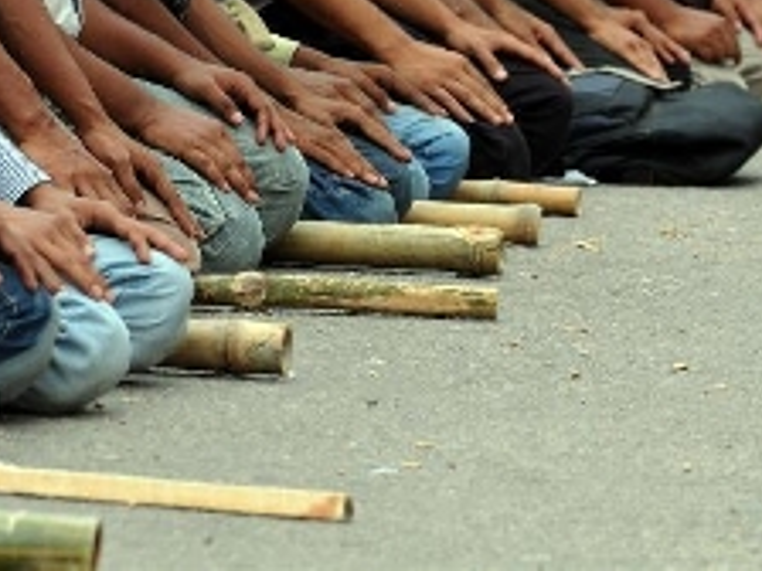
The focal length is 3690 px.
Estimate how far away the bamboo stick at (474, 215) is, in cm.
839.1
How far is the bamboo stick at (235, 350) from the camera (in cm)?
660.2
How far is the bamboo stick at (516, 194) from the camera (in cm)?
888.3
